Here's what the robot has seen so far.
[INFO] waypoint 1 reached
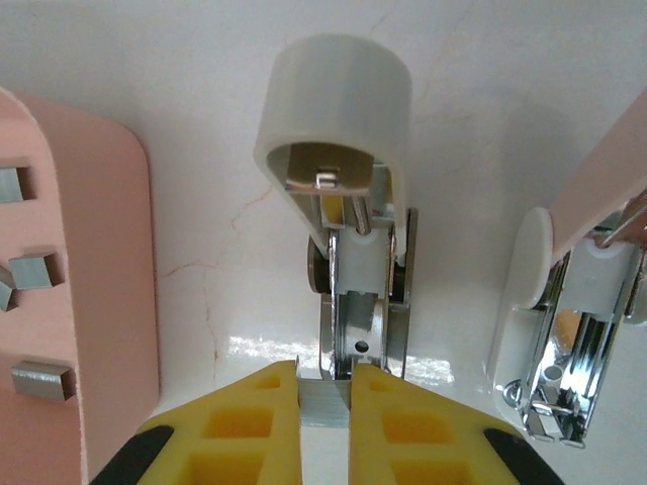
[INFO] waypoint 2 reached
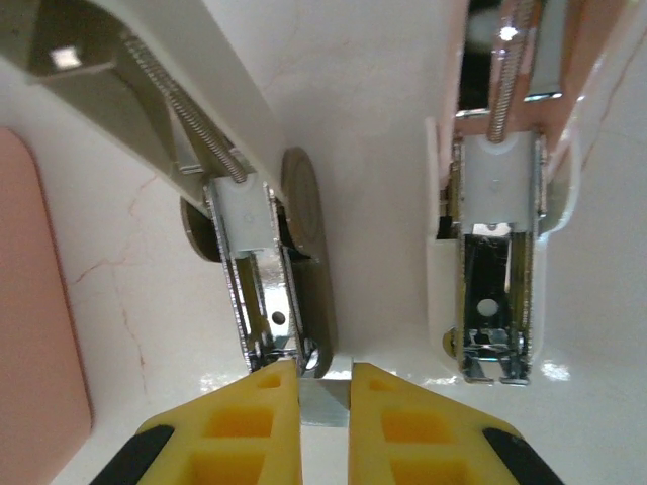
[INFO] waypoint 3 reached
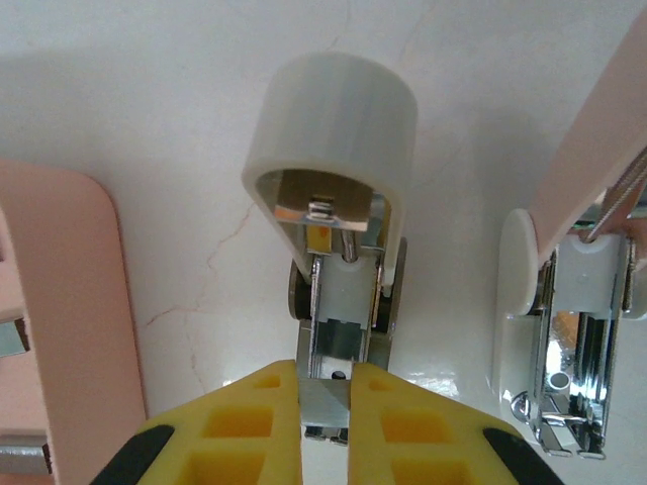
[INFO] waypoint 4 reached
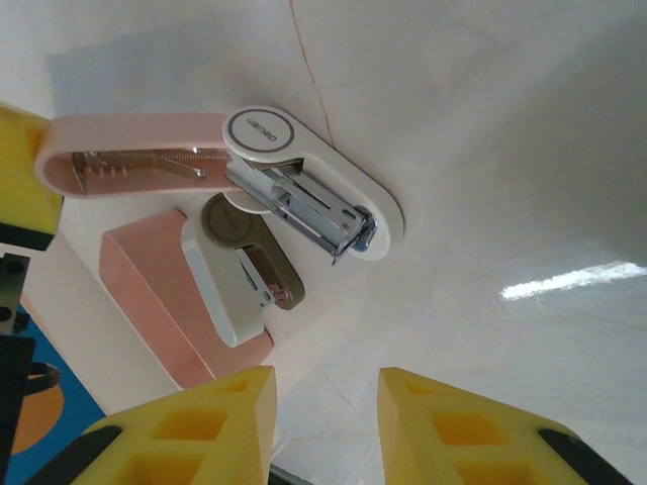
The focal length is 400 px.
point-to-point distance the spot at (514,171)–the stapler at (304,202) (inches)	2.3
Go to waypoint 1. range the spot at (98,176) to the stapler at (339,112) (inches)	3.4
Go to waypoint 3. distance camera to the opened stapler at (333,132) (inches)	1.9
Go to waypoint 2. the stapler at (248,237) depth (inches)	3.6
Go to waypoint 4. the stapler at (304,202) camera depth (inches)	4.8
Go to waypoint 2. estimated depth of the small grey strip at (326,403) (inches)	3.8
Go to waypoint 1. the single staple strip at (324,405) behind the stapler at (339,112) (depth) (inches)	1.5
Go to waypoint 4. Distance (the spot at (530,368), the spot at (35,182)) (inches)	6.3
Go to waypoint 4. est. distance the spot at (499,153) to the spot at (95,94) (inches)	10.0
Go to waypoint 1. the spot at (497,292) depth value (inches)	4.6
